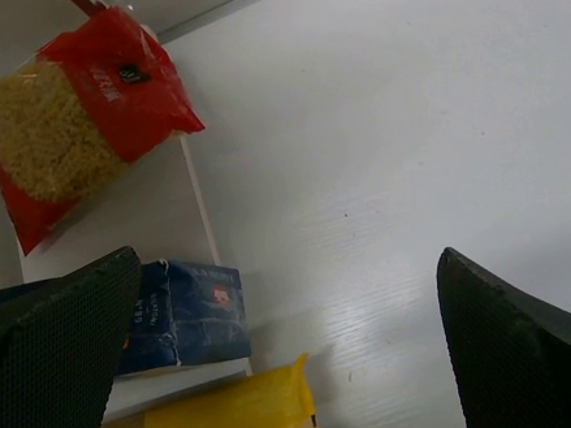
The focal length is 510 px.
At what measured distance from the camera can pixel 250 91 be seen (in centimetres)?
57.0

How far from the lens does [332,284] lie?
50.7cm

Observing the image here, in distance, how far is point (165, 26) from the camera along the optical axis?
0.622 metres

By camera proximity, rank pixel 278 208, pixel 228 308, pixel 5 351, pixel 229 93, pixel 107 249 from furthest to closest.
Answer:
pixel 229 93 → pixel 278 208 → pixel 107 249 → pixel 228 308 → pixel 5 351

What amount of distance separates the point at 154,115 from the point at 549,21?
1.317 feet

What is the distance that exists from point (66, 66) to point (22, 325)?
1.488ft

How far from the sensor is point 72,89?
1.554ft

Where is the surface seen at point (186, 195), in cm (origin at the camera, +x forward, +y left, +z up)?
(49.1, 9.4, 1.8)

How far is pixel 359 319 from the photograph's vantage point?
1.622 feet

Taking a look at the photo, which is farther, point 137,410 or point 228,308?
point 137,410

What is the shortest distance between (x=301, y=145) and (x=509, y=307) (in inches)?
17.98

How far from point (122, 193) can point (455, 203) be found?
32.5cm

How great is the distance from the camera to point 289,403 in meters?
0.405

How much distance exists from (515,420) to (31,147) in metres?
0.488

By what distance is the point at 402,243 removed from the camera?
49.7 cm

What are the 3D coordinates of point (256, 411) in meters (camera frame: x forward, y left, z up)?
(0.410, 0.022, -0.156)

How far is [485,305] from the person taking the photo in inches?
4.11

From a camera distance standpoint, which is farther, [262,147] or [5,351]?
[262,147]

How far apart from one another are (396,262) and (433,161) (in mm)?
107

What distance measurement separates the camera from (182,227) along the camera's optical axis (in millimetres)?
485

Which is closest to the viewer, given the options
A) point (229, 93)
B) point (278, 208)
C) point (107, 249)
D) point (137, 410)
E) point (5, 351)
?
point (5, 351)

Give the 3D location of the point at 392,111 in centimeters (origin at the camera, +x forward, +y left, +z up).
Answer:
(52.3, -11.1, 10.7)
